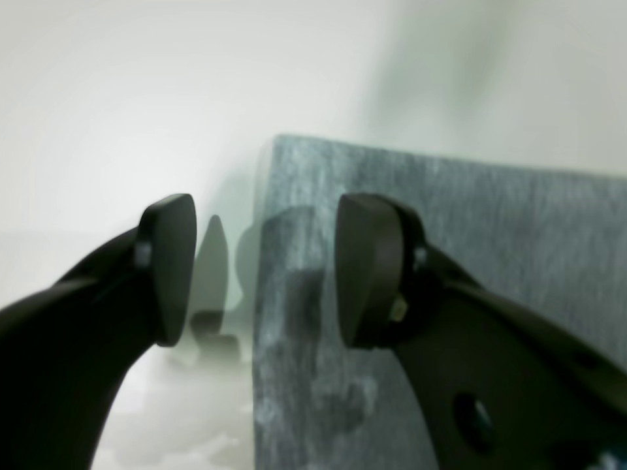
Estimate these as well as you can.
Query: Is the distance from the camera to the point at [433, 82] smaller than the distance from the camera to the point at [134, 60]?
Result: No
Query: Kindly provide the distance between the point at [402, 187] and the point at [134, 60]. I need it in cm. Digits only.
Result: 13.9
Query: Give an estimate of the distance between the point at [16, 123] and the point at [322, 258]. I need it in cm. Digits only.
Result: 14.8
